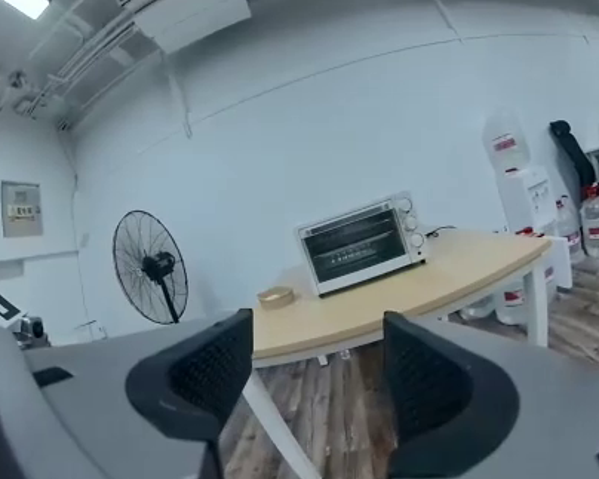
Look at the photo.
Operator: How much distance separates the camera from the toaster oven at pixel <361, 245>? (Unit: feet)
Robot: 2.5
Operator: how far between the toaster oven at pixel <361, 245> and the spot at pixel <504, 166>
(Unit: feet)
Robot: 5.1
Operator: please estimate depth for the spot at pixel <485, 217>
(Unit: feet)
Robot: 4.8
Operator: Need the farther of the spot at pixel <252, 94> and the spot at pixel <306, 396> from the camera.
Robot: spot at pixel <252, 94>
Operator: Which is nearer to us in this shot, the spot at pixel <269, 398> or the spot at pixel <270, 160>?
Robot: spot at pixel <269, 398>
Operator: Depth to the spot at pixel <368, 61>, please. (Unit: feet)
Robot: 4.7
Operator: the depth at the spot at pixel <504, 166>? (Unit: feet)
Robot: 4.2
